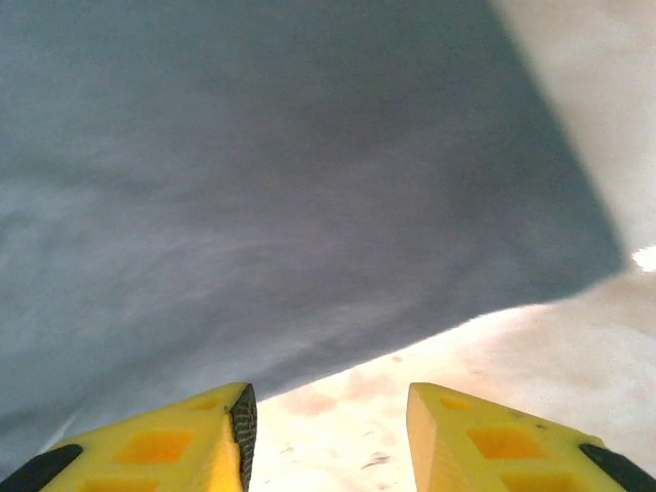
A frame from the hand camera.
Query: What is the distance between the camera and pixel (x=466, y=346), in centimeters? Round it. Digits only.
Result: 15
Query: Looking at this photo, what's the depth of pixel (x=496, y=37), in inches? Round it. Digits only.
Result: 4
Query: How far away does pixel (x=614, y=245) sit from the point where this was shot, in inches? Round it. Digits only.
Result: 5
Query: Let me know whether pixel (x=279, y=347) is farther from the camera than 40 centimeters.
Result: No.
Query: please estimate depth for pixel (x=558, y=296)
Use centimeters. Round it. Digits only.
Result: 13
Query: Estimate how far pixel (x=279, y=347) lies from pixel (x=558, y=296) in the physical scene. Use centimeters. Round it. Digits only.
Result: 11
